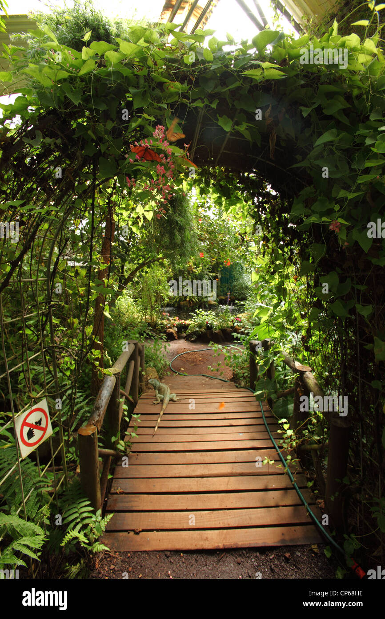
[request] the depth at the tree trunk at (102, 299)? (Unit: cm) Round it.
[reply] 291 centimeters.
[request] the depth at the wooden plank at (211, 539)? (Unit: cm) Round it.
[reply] 206 centimeters.
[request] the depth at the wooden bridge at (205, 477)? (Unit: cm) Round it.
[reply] 252 centimeters.
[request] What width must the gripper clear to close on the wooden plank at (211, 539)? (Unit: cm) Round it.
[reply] 10 centimeters.
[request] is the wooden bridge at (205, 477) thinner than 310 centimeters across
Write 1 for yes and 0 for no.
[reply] 1
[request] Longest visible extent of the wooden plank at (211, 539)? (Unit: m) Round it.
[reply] 1.26 meters.
